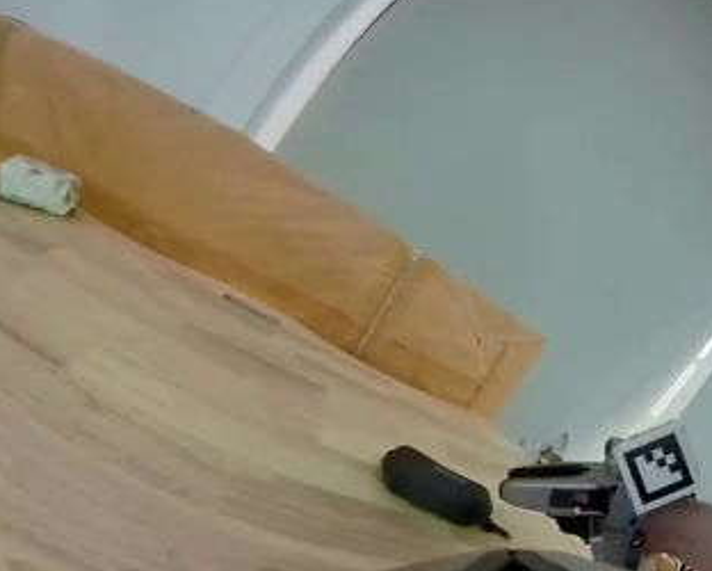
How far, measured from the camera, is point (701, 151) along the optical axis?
2.767 feet

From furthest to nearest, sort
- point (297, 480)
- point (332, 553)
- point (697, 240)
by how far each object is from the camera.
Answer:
1. point (697, 240)
2. point (297, 480)
3. point (332, 553)

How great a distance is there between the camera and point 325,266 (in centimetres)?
75.4

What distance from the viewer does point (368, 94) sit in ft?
2.832

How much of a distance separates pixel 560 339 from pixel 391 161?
0.759m

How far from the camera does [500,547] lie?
0.349 meters

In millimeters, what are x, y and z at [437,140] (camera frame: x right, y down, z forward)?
(183, -377, 887)

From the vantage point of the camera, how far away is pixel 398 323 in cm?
77.5

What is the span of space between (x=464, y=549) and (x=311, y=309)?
0.554 meters

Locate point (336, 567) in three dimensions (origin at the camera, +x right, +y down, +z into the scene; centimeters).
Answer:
(-3.9, 24.4, 25.7)

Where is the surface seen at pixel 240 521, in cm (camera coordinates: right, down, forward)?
(-11.7, 19.3, 27.2)

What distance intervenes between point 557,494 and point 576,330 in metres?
0.942

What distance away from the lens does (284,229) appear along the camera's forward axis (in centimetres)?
74.0

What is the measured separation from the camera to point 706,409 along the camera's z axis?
976 millimetres

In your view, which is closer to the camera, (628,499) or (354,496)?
(628,499)

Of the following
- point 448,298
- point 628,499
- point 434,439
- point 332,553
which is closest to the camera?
point 628,499

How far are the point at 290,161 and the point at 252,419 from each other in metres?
0.655

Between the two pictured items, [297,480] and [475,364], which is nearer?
[297,480]

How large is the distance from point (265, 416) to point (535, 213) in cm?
87.2

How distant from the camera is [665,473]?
0.172 meters

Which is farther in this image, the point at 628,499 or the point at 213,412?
the point at 213,412

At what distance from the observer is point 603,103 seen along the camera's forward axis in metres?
0.853

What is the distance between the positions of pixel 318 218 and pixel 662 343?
4.280 feet
